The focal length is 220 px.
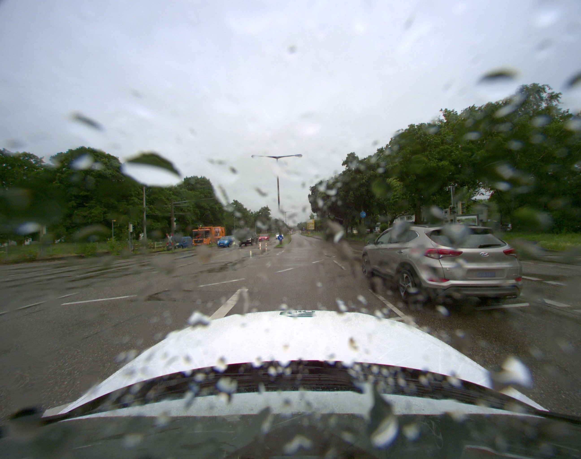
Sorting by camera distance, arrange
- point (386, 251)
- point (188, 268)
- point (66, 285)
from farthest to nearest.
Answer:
1. point (188, 268)
2. point (66, 285)
3. point (386, 251)

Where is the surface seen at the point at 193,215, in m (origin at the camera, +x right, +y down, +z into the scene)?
(-29.55, -3.72, 63.32)

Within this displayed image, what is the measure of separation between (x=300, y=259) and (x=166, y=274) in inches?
250

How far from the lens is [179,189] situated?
2660 inches

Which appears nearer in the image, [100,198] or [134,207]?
[100,198]

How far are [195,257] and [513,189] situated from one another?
49.6 m

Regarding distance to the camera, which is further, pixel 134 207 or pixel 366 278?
pixel 134 207

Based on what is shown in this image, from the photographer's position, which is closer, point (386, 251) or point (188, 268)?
point (386, 251)

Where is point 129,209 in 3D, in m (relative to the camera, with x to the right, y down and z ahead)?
(-28.05, -3.13, 36.87)

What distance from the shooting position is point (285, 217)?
23847mm

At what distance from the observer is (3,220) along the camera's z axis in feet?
79.7

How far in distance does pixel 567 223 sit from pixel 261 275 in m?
32.2

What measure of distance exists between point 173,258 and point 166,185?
4052 cm

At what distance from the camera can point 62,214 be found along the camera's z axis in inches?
1287

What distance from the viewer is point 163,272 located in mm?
9038

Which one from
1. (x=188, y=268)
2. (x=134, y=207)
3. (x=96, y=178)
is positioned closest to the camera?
(x=188, y=268)

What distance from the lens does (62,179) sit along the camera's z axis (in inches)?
1283

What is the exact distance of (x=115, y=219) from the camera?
3605 cm

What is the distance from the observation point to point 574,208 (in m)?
21.6

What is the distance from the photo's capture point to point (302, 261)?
430 inches

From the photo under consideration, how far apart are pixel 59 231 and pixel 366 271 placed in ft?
148

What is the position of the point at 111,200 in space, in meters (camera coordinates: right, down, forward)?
(-29.96, -4.44, 35.51)

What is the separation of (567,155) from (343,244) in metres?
26.8
